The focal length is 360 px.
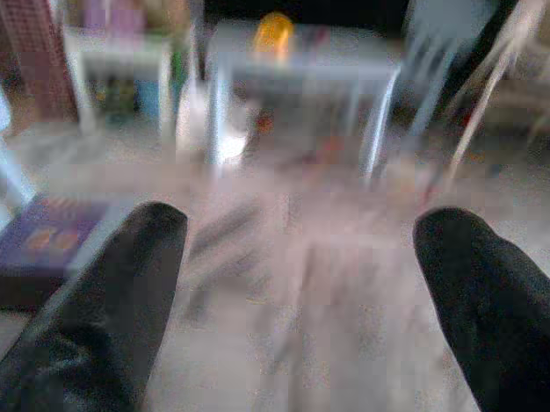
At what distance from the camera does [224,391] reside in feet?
2.639

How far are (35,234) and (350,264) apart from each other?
81.9 cm

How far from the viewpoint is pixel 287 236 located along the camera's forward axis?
116.6cm

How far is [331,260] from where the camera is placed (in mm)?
1101

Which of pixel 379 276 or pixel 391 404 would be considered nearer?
pixel 391 404

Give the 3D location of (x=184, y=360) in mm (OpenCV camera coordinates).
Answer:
(-214, 365, 842)

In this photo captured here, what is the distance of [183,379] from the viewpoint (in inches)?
32.13

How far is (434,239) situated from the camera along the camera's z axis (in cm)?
9.3

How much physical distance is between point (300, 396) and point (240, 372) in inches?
5.82

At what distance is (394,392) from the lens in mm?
822

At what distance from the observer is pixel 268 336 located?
0.898 meters

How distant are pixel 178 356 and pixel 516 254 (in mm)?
892

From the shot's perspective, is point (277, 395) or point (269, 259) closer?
point (277, 395)

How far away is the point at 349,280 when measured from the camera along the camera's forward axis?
41.10 inches

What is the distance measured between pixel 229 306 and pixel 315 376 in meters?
0.278

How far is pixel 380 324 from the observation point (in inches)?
37.04

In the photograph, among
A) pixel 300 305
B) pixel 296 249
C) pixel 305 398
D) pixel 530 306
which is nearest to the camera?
pixel 530 306

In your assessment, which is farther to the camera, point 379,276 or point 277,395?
point 379,276

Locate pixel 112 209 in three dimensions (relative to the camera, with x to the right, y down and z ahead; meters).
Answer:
(-0.374, 0.008, 0.824)

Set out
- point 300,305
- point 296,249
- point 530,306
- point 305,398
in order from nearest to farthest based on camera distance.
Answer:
1. point 530,306
2. point 305,398
3. point 300,305
4. point 296,249

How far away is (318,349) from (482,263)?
88.1cm

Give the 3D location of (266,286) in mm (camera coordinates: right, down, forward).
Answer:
(-23, 227, 1006)

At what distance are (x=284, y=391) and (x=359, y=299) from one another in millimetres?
327
